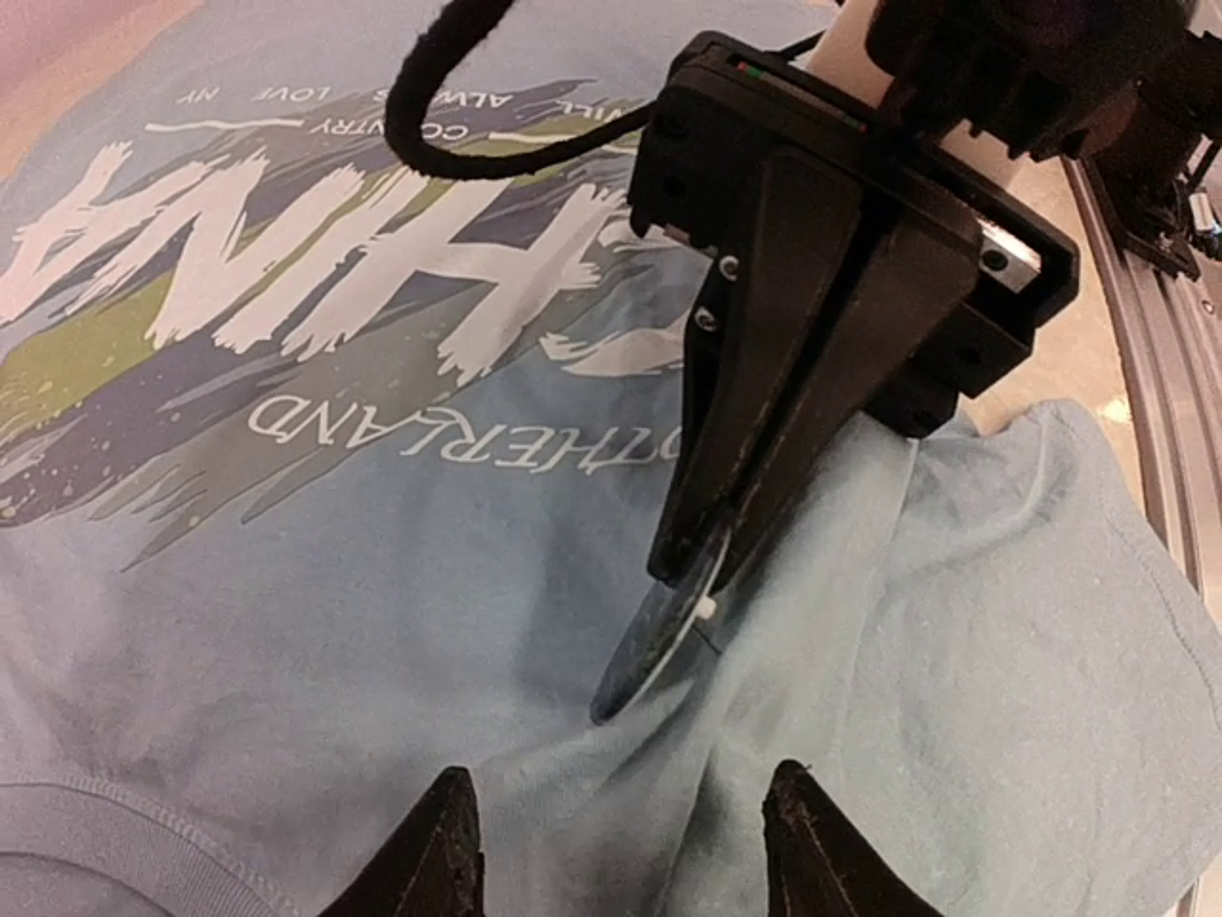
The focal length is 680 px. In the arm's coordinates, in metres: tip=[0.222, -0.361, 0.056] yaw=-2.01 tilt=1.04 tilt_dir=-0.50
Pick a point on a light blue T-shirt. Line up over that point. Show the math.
Light blue T-shirt: pixel (340, 405)
Going straight down, the gripper lands at: (605, 808)
Gap right in the image ≈ -0.073 m
Gap up in the image ≈ 0.105 m
Image right, in the arm's axes = (cos(yaw), sin(yaw)) = (cos(-2.01), sin(-2.01)) = (-0.425, -0.905)
Image up, in the arm's axes = (-sin(yaw), cos(yaw)) = (0.905, -0.425)
Move = gap right × image right + gap up × image up = -0.073 × (-0.425, -0.905) + 0.105 × (0.905, -0.425) = (0.126, 0.021) m
Target = tip + move = (0.222, -0.361) + (0.126, 0.021) = (0.348, -0.340) m
Distance to move = √(0.126² + 0.021²) = 0.128 m
Lined up before the move (within 0.02 m)? 0.128 ≥ 0.02, so no
